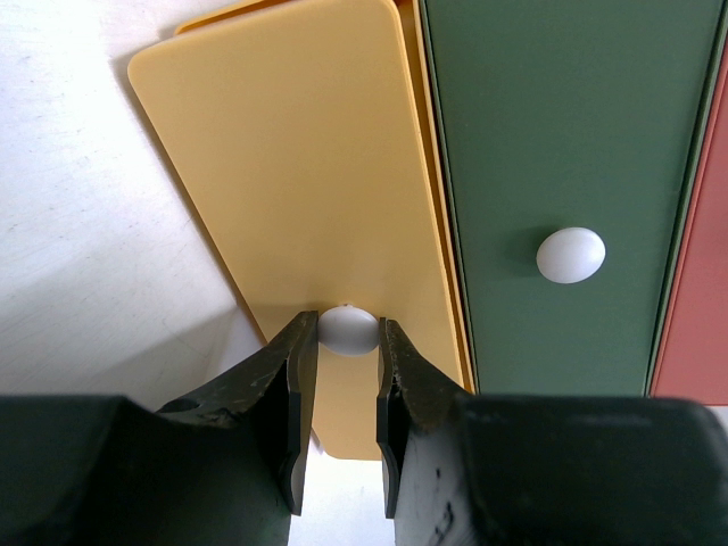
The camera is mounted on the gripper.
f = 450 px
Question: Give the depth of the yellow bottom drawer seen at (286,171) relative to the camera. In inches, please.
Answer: 4.7 inches

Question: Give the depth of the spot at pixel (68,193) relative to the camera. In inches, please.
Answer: 3.6 inches

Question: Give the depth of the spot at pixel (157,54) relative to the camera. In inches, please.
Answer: 4.1 inches

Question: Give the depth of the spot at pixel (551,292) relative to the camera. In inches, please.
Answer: 6.7 inches

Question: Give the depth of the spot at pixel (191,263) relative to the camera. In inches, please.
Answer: 5.1 inches

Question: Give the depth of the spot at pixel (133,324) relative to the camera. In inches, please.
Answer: 4.1 inches

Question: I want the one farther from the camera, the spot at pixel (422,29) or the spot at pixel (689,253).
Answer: The spot at pixel (689,253)

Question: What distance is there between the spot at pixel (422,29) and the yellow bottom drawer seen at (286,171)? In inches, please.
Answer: 2.1 inches

